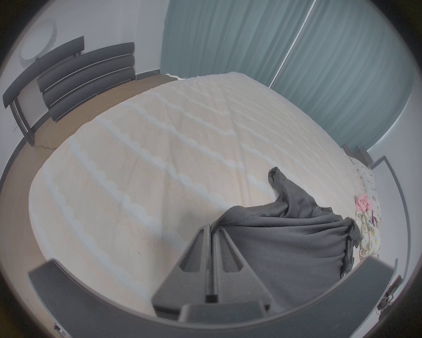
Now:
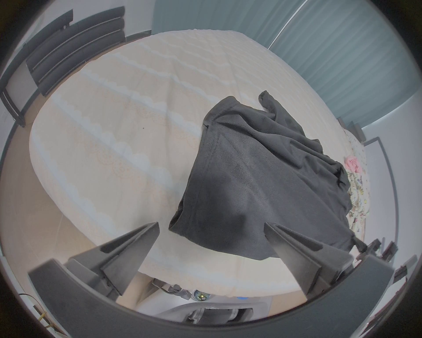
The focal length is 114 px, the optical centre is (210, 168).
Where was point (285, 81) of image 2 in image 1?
[292, 130]
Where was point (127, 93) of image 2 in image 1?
[116, 196]
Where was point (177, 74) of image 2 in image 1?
[174, 161]
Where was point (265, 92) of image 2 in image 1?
[276, 169]
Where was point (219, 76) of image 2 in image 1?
[223, 155]
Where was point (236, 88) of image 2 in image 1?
[243, 174]
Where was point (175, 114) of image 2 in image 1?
[172, 233]
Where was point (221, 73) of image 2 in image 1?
[226, 148]
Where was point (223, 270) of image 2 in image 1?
out of view
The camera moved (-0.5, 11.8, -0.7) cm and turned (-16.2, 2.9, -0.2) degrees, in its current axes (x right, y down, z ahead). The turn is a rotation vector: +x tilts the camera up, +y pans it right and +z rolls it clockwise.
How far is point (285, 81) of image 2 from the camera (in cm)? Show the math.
Same point in image 1: (292, 130)
Lens distortion: too large to triangulate
Depth ~ 37.3 cm
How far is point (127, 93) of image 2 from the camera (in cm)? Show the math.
Same point in image 1: (116, 196)
Lens distortion: too large to triangulate
Depth ~ 13.2 cm
